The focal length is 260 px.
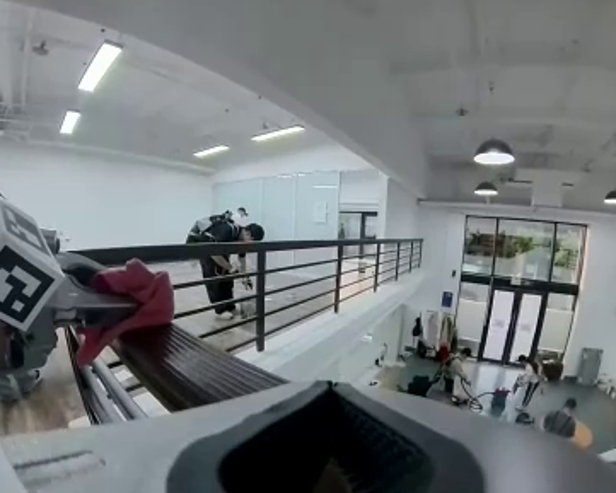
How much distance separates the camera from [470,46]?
245.3 centimetres

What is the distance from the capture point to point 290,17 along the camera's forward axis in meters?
1.631

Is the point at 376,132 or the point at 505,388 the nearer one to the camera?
the point at 376,132

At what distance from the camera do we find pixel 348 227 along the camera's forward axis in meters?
8.496

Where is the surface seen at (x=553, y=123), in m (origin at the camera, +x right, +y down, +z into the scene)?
(4.318, -2.276, 3.202)

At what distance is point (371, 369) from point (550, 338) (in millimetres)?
5771

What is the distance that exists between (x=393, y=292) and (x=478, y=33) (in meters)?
3.915

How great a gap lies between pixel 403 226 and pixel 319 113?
163.83 inches

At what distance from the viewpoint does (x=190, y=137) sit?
647.1 centimetres

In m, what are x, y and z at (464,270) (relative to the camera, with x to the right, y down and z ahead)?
(4.455, 0.663, 6.545)

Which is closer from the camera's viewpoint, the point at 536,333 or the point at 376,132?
the point at 376,132

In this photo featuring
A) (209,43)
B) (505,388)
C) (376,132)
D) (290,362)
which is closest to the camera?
(209,43)

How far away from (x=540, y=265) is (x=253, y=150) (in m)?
8.260

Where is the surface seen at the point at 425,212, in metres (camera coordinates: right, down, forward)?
(3.345, -0.999, 6.886)

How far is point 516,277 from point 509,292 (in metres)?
0.474

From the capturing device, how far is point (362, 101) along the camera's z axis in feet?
8.964

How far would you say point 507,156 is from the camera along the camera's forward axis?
243.9 cm

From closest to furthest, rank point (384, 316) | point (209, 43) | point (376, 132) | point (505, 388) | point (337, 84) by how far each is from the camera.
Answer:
point (209, 43)
point (337, 84)
point (376, 132)
point (384, 316)
point (505, 388)

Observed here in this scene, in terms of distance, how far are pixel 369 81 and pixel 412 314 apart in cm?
640.1

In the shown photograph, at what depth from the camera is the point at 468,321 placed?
21.332 feet

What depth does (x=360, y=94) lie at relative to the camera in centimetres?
268.5

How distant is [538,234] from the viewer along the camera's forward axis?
5.446m

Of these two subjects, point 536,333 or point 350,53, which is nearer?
point 350,53
